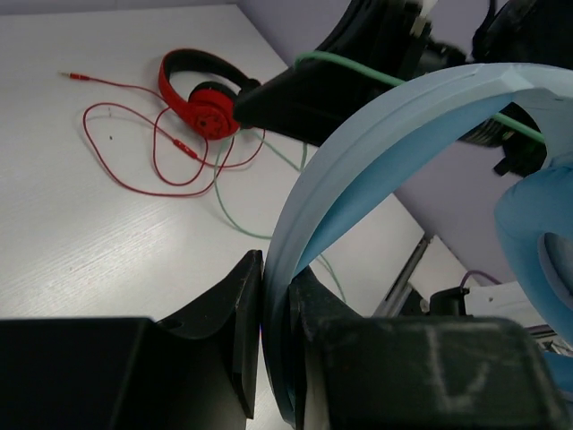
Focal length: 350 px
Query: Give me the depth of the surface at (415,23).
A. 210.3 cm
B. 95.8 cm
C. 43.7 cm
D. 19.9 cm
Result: D. 19.9 cm
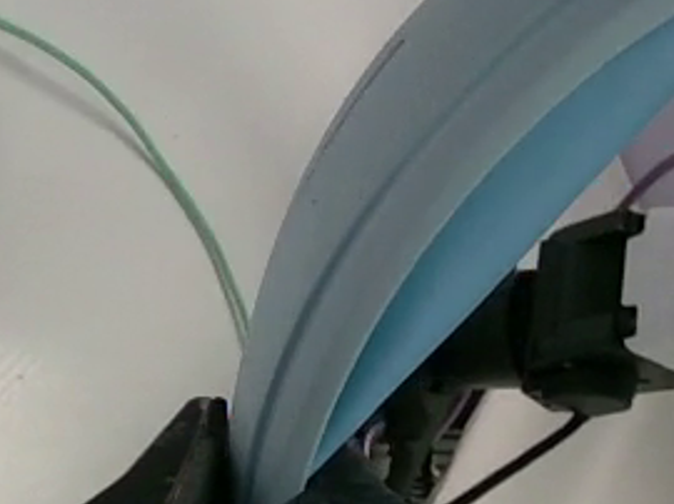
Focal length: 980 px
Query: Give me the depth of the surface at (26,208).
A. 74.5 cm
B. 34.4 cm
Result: B. 34.4 cm
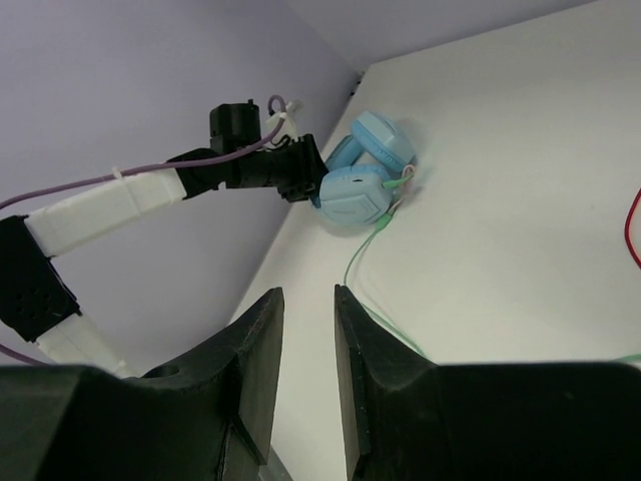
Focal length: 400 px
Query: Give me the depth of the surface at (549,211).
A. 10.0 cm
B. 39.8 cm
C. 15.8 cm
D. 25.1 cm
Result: B. 39.8 cm
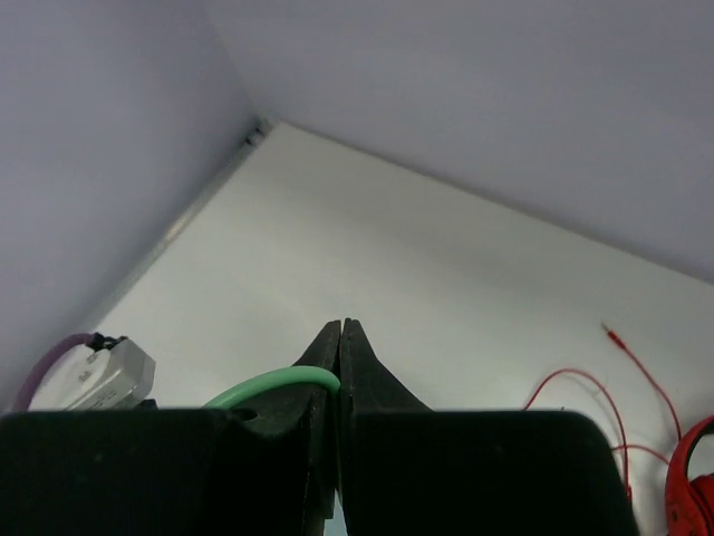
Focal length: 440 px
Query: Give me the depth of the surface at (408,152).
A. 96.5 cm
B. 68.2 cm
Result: B. 68.2 cm
